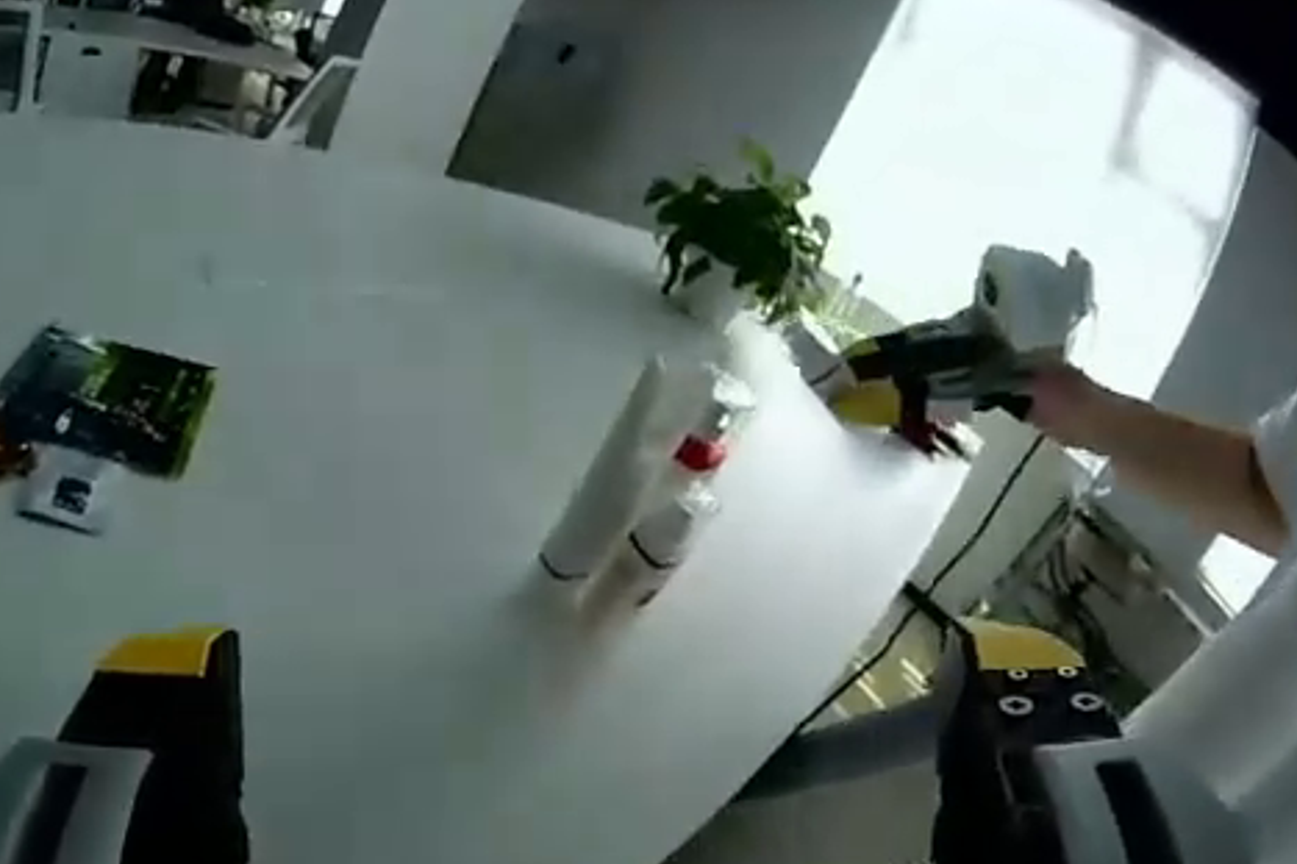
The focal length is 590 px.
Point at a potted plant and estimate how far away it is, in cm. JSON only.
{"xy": [740, 243], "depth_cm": 102.8}
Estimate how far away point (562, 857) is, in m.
0.205
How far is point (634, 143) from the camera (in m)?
3.036
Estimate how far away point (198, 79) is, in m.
3.021
